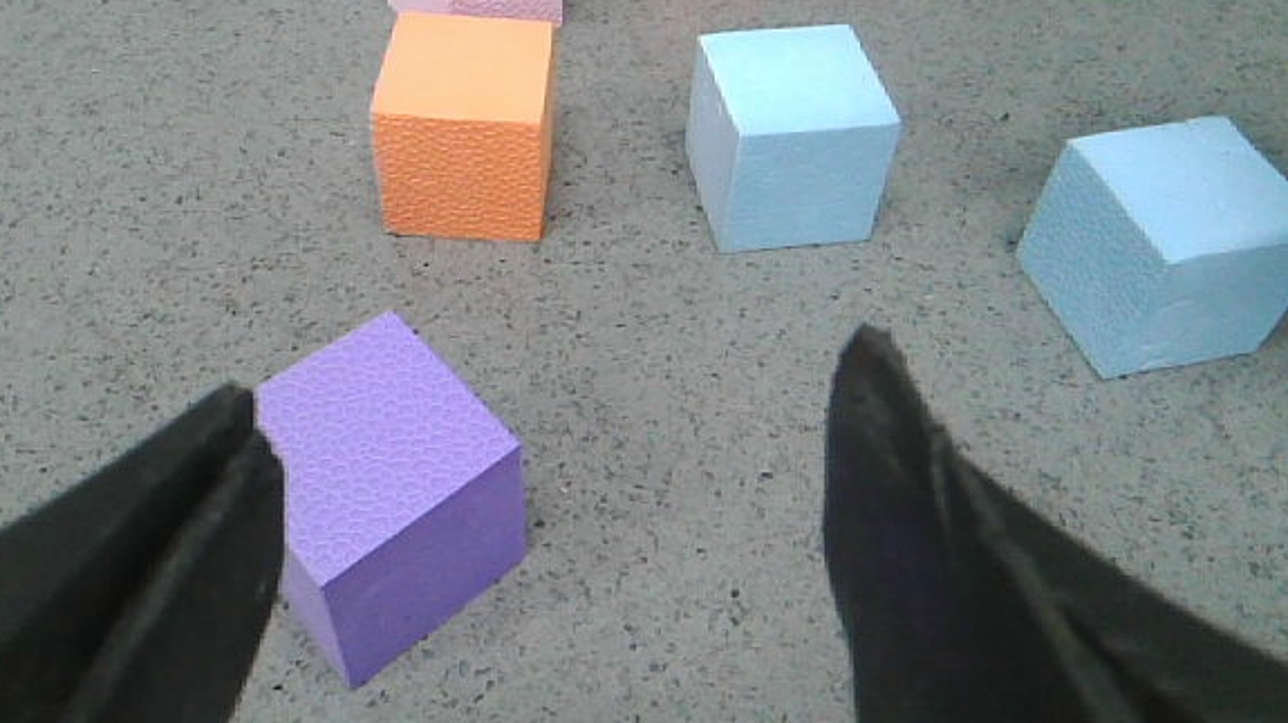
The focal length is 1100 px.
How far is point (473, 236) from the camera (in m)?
0.41
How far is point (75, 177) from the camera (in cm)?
43.2
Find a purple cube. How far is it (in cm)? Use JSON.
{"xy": [404, 471], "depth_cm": 27.4}
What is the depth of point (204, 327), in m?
0.38
